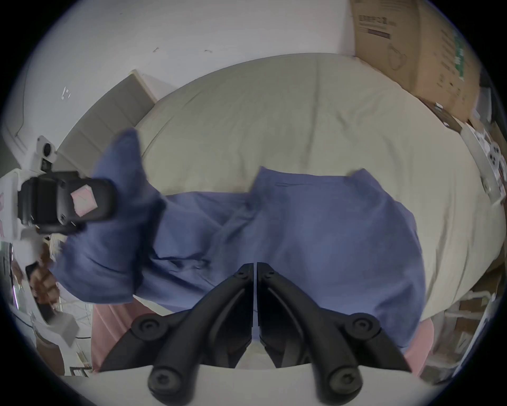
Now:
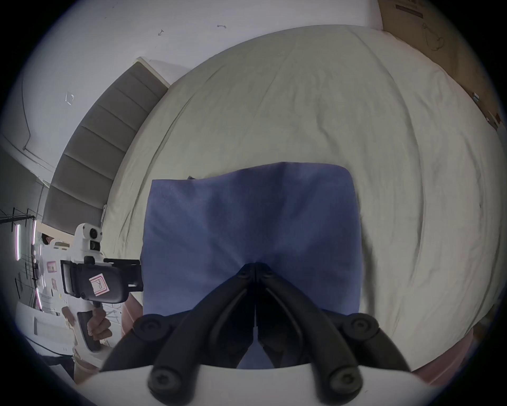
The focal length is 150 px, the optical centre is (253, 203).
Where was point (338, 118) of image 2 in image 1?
[251, 141]
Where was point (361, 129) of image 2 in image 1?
[264, 146]
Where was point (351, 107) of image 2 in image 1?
[264, 131]
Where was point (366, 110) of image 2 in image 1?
[275, 132]
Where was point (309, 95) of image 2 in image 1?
[240, 125]
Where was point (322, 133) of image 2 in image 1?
[237, 151]
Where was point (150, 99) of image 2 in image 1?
[137, 113]
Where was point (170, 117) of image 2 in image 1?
[151, 134]
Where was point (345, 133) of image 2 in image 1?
[251, 150]
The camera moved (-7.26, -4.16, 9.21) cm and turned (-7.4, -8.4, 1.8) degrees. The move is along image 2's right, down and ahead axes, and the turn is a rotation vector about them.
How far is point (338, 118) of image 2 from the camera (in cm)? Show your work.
Match in image 1: (251, 141)
Lens distortion: too large to triangulate
Depth by eye ≈ 14.2 cm
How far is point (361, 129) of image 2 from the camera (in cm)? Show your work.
Match in image 1: (264, 146)
Lens distortion: too large to triangulate
Depth by eye ≈ 12.6 cm
